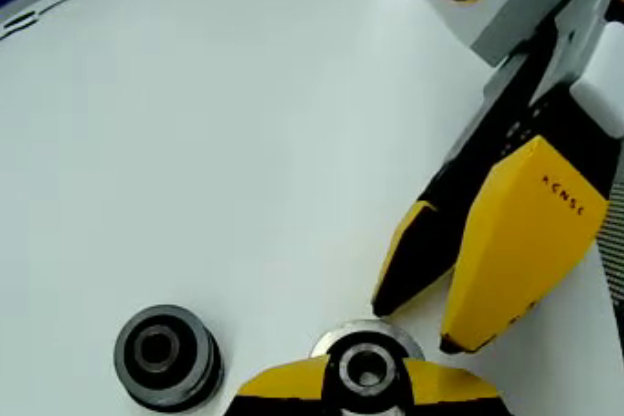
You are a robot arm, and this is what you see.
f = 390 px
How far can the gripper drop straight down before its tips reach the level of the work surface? 3 cm.
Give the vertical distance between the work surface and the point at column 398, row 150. 0 cm.
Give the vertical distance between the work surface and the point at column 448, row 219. 4 cm.
